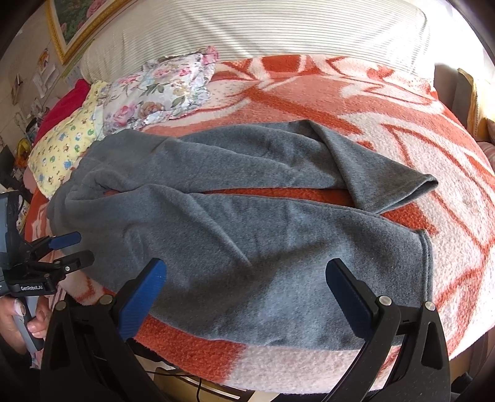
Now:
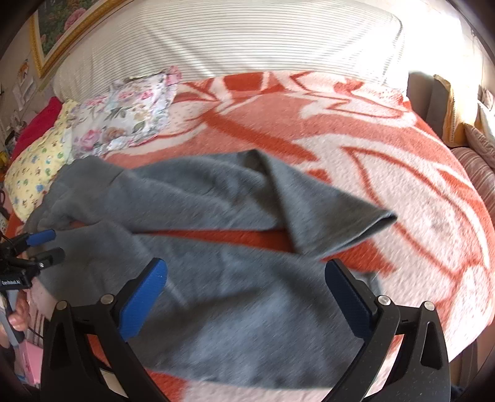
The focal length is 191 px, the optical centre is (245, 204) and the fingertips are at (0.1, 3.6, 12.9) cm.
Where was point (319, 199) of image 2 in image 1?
[371, 164]
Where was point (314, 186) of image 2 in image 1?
[365, 153]
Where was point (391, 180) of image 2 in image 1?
[426, 157]
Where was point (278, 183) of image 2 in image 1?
[334, 147]
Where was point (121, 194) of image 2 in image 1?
[167, 159]
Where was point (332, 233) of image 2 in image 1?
[386, 192]
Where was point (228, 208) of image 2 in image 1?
[289, 168]
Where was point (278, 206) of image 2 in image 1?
[336, 167]
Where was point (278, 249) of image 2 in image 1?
[340, 204]
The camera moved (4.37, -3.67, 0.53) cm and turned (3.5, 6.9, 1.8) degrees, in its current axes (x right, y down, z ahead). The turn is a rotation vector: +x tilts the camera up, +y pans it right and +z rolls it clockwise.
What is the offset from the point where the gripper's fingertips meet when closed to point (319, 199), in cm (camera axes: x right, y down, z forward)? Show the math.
In image 1: (371, 164)
Lens distortion: too large to triangulate
Depth ≈ 21.3 cm
Right of the camera ≈ 8.7 cm
Down from the camera ≈ -0.6 cm
From the fingertips = (right, down, depth) − fingertips = (8.7, -0.6, 21.3) − (0.1, 3.6, 12.9) = (8.6, -4.2, 8.4) cm
Between the fingers? no
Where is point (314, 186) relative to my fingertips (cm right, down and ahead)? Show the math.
In image 1: (365, 153)
Lens distortion: too large to triangulate
Depth ≈ 22.6 cm
Right of the camera ≈ 8.5 cm
Down from the camera ≈ -2.2 cm
From the fingertips = (right, down, depth) − fingertips = (8.5, -2.2, 22.6) − (0.1, 3.6, 12.9) = (8.4, -5.8, 9.7) cm
Between the fingers? no
